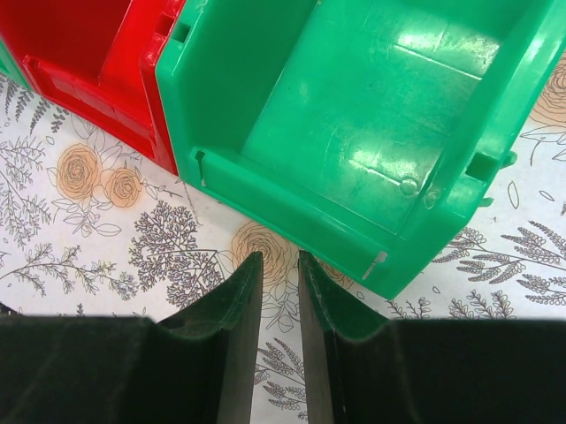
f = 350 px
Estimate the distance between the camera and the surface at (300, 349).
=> roughly 19.2 centimeters
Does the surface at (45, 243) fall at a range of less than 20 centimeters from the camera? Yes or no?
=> no
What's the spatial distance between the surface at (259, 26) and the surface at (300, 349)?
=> roughly 16.5 centimeters
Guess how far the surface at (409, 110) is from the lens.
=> roughly 17.7 centimeters
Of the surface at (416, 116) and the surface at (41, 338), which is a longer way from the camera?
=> the surface at (416, 116)
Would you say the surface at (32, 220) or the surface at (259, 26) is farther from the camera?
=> the surface at (32, 220)
